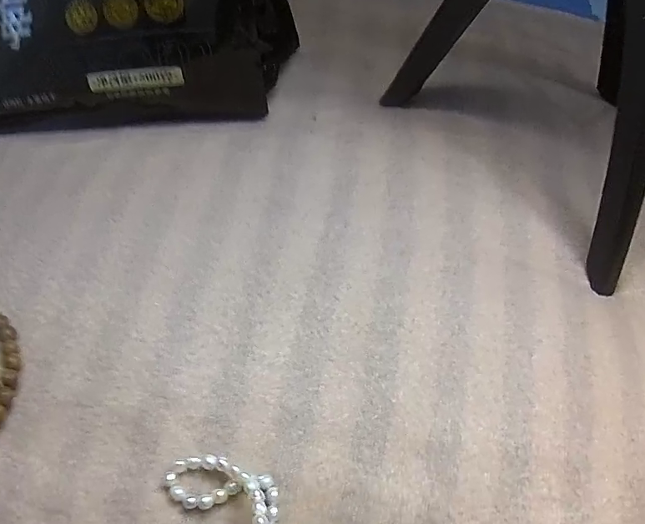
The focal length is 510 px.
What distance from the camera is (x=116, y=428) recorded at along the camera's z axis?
0.14m

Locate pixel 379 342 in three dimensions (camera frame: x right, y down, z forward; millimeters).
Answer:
(17, 24, 153)

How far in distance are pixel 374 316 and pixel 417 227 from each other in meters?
0.04

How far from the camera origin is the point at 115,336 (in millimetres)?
156

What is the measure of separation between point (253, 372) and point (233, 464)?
2.8 cm

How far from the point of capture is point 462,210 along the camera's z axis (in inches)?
7.31

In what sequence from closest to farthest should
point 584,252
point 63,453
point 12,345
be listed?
point 63,453 < point 12,345 < point 584,252

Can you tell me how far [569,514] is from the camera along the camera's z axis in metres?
0.12

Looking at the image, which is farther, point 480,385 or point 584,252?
point 584,252

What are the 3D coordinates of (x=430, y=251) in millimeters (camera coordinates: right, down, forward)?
(36, -5, 174)

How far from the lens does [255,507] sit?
4.76 inches

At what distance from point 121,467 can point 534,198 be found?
17.6cm

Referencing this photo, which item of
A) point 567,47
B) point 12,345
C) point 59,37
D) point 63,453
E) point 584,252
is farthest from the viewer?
point 567,47

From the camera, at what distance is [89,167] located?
20.9 centimetres

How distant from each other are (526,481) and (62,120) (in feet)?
0.81

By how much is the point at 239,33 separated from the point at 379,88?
7.1 centimetres

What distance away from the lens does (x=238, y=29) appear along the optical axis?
0.624 ft

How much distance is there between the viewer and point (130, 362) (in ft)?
0.49

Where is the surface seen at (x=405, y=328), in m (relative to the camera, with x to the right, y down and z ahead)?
(0.026, 0.020, 0.156)

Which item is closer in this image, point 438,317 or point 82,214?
point 438,317

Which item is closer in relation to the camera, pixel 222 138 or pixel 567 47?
pixel 222 138

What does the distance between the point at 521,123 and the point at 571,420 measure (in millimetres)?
139

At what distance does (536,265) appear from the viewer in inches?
6.76
